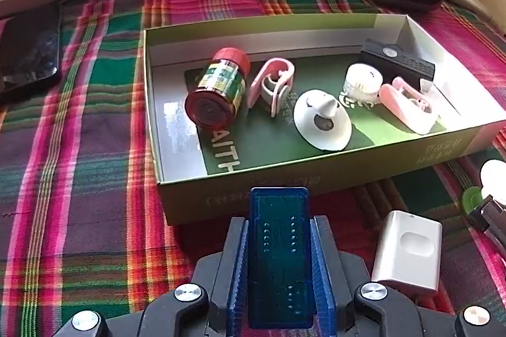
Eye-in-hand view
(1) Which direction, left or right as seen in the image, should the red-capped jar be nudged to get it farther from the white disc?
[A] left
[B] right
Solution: A
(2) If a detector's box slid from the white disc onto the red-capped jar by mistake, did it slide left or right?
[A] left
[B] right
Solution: A
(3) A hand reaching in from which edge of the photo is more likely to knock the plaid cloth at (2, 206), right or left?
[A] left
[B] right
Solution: A
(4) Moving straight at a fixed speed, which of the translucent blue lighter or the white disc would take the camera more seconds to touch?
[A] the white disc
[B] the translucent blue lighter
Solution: A
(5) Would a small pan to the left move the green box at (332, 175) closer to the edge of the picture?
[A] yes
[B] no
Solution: A
